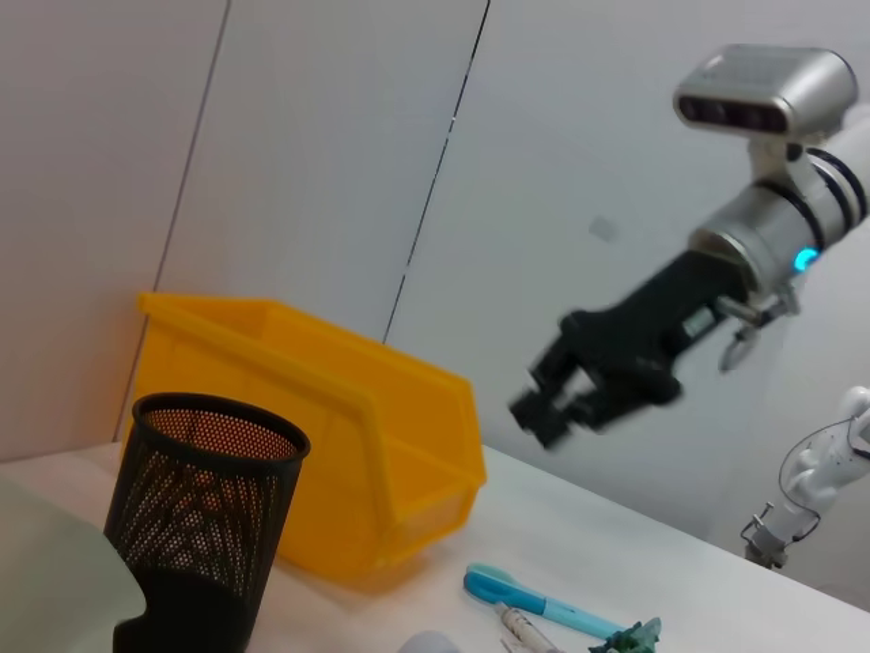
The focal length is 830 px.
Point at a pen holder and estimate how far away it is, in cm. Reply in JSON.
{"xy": [205, 512], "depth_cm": 35.8}
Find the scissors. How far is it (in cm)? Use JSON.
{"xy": [532, 599], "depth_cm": 53.8}
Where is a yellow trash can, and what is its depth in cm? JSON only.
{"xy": [340, 436], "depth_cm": 47.2}
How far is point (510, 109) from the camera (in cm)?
90.7
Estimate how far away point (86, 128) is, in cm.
48.5
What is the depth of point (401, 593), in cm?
50.8
